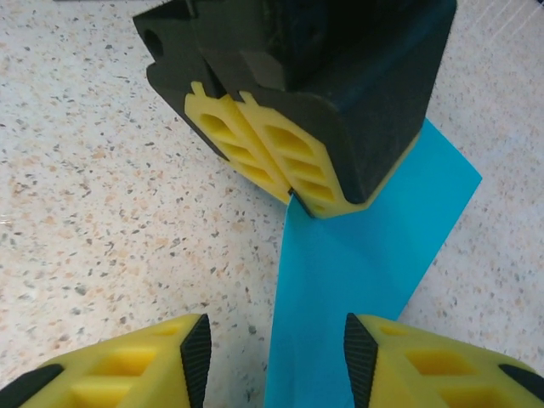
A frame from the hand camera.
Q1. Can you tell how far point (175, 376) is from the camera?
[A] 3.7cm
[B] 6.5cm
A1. [B] 6.5cm

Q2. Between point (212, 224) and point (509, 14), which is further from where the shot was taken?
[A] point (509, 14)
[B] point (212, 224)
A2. [A] point (509, 14)

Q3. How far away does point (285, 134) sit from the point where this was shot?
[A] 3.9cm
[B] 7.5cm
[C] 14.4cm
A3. [B] 7.5cm

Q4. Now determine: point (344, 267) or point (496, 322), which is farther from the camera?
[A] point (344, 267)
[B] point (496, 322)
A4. [B] point (496, 322)

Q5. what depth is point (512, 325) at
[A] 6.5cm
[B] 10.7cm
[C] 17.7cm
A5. [C] 17.7cm

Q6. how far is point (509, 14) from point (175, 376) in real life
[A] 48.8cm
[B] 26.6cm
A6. [A] 48.8cm

